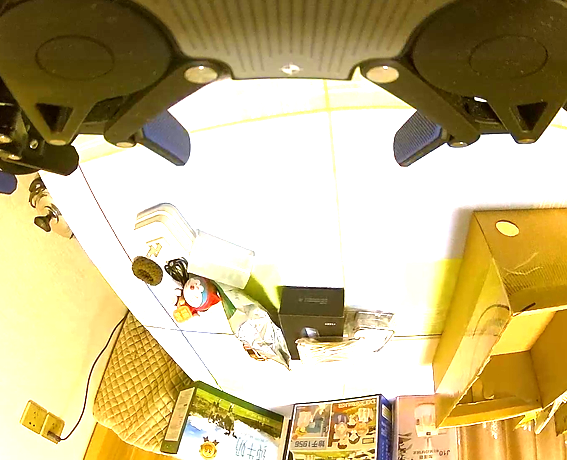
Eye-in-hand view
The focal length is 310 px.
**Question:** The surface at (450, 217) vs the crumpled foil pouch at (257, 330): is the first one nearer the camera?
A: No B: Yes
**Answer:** B

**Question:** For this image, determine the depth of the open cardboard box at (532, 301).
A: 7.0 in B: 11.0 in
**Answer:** A

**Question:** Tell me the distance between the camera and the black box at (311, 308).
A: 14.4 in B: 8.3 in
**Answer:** A

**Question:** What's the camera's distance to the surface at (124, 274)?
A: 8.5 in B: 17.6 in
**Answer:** B

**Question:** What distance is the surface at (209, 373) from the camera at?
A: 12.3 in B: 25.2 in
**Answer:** B

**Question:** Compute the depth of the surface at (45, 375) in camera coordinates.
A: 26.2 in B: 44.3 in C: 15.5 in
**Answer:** A

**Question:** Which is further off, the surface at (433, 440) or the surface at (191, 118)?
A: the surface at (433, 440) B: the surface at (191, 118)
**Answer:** A

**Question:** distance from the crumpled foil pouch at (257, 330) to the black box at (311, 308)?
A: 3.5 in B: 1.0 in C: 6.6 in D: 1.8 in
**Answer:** A

